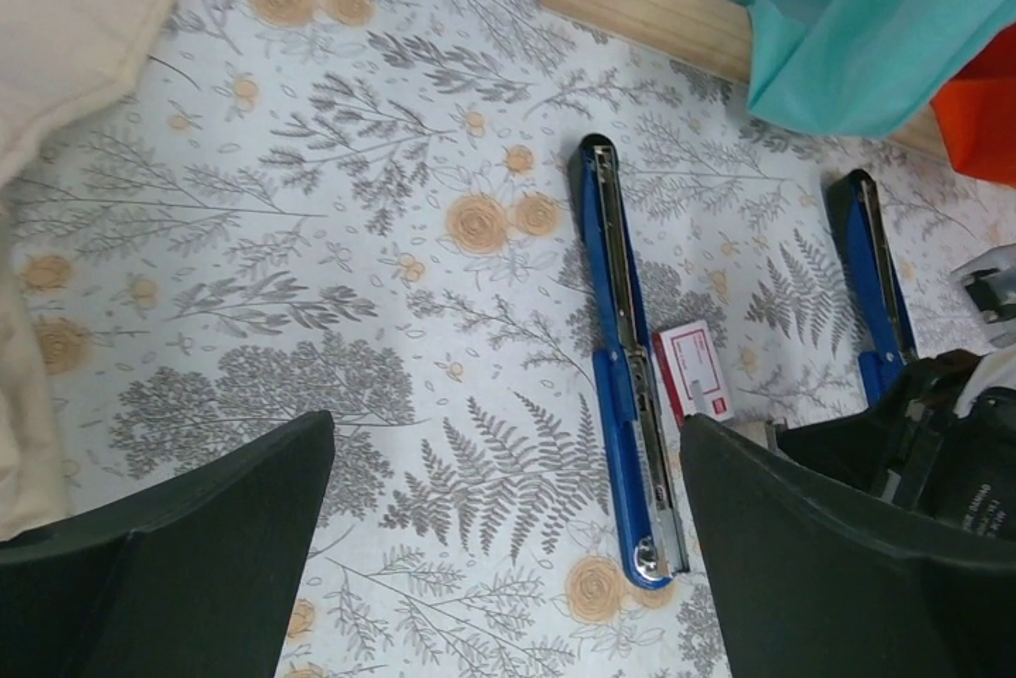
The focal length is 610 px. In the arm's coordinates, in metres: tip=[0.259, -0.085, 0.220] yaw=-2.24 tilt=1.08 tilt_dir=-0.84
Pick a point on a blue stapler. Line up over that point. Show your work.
Blue stapler: pixel (652, 550)
Spot straight below the gripper: (399, 443)
Offset right in the image ≈ 0.153 m
Offset up in the image ≈ -0.063 m
Image right, in the arm's axes = (cos(yaw), sin(yaw)) = (cos(-2.24), sin(-2.24)) = (-0.620, -0.784)
Image up, in the arm's axes = (-sin(yaw), cos(yaw)) = (0.784, -0.620)
Move = offset right · image right + offset up · image up = 0.153 · (-0.620, -0.784) + (-0.063) · (0.784, -0.620) = (-0.144, -0.081) m
New position = tip + move = (0.259, -0.085) + (-0.144, -0.081) = (0.115, -0.166) m
Length of the move = √((-0.144)² + (-0.081)²) = 0.165 m
Already lined up (within 0.02 m)? 0.165 ≥ 0.02, so no
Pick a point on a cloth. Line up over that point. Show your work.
Cloth: pixel (28, 62)
Spot straight below the gripper: (399, 443)
Offset right in the image ≈ -0.193 m
Offset up in the image ≈ 0.181 m
Image right, in the arm's axes = (cos(yaw), sin(yaw)) = (cos(-2.24), sin(-2.24)) = (-0.620, -0.784)
Image up, in the arm's axes = (-sin(yaw), cos(yaw)) = (0.784, -0.620)
Move = offset right · image right + offset up · image up = -0.193 · (-0.620, -0.784) + 0.181 · (0.784, -0.620) = (0.262, 0.039) m
New position = tip + move = (0.259, -0.085) + (0.262, 0.039) = (0.521, -0.046) m
Length of the move = √(0.262² + 0.039²) = 0.265 m
Already lined up (within 0.02 m)? 0.265 ≥ 0.02, so no
